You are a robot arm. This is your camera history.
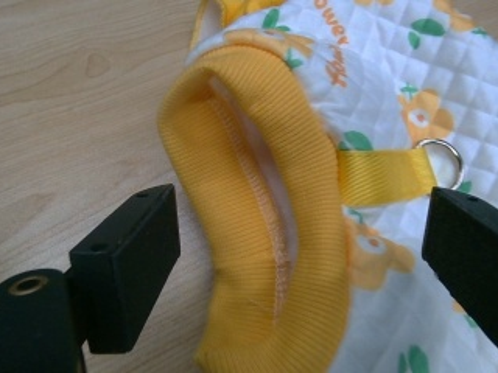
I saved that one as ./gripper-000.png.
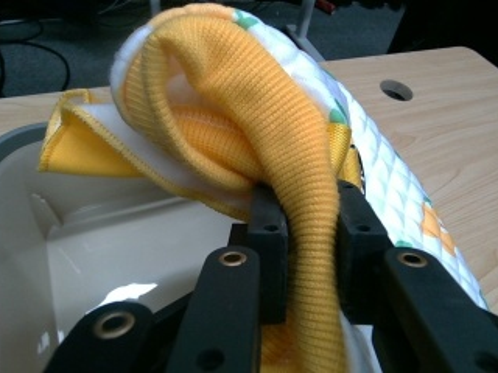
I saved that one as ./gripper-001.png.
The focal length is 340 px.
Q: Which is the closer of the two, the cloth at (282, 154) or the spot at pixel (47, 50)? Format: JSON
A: {"estimate": "cloth at (282, 154)"}
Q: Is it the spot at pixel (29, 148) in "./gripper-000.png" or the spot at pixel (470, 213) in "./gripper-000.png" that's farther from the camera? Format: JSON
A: {"estimate": "spot at pixel (29, 148) in \"./gripper-000.png\""}
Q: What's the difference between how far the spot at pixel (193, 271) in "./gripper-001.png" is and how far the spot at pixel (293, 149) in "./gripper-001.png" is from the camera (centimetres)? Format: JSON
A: {"estimate_cm": 17.5}
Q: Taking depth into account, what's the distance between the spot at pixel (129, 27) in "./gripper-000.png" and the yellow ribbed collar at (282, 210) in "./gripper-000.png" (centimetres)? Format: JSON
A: {"estimate_cm": 13.2}
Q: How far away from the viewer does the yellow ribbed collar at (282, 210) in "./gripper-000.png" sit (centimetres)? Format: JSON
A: {"estimate_cm": 11.9}
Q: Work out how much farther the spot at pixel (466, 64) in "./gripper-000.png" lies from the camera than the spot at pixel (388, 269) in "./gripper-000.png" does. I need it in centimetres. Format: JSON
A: {"estimate_cm": 3.4}
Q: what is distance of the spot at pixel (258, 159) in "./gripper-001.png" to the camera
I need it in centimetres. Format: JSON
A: {"estimate_cm": 9.2}
